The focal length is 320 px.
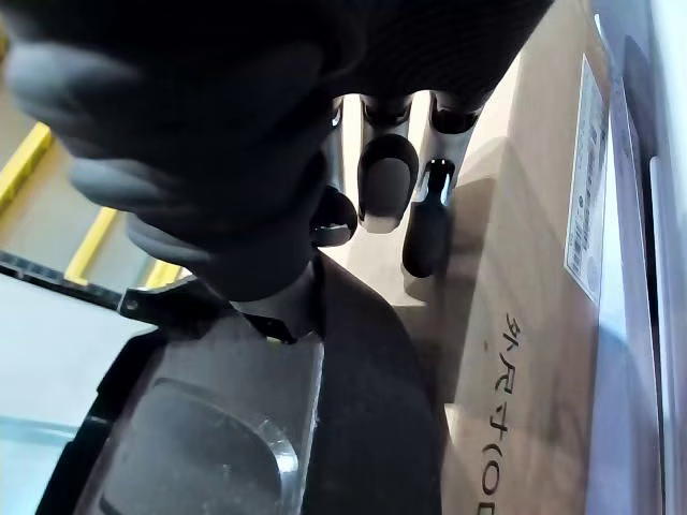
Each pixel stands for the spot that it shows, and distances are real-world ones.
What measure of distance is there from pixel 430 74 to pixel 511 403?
4.60 inches

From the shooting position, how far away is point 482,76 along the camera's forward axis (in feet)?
0.24

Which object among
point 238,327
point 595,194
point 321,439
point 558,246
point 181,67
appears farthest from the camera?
point 595,194

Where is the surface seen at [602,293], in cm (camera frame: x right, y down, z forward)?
(15.3, 1.4, 18.7)

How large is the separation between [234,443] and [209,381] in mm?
33

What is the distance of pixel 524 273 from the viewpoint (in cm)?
14.3

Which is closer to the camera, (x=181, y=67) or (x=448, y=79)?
(x=181, y=67)

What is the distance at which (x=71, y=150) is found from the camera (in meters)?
0.05

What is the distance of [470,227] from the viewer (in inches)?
5.21

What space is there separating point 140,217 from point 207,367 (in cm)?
10.4

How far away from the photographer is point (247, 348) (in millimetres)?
131

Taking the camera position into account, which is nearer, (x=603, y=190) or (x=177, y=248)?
(x=177, y=248)

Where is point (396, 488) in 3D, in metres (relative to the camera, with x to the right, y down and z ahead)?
(0.014, 0.050, 0.074)

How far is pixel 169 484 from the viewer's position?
0.473 ft

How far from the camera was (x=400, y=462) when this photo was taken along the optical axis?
0.08 m

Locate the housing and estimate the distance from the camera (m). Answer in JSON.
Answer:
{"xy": [355, 409], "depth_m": 0.077}

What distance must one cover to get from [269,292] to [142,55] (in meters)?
0.05

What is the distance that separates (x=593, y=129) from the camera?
20.2 cm
